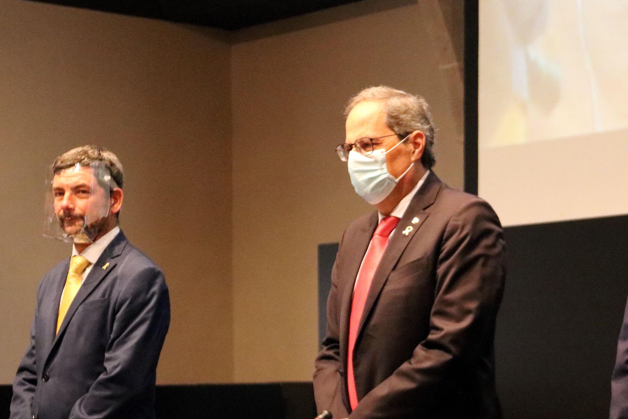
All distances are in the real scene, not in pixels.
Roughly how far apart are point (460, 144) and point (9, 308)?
8.78 ft

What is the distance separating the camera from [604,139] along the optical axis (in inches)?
165

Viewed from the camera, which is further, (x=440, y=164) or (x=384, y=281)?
(x=440, y=164)

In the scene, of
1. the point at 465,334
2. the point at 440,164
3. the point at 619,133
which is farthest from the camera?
the point at 440,164

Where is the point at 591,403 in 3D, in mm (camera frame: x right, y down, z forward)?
(983, 686, 4452)

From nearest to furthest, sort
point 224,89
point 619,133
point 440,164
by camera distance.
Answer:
point 619,133
point 440,164
point 224,89

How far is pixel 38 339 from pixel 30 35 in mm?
4286

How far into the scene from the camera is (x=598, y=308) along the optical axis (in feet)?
14.4

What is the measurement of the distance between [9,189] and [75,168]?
399 cm

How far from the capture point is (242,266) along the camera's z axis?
8312mm

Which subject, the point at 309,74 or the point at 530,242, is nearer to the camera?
the point at 530,242

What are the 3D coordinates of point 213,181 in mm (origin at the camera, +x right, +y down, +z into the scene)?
(-642, -179, 8324)

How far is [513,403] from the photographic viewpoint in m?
4.68

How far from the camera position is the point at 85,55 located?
775cm

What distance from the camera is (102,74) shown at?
782 cm

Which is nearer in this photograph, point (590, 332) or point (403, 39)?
point (590, 332)

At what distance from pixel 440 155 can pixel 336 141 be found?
825 mm

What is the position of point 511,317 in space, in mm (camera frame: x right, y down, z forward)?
(728, 396, 4672)

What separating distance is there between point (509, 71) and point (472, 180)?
0.43m

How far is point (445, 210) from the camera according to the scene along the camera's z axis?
2.87m

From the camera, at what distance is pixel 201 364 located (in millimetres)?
8119

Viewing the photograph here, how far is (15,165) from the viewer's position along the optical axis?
741 centimetres

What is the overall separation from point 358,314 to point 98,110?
202 inches
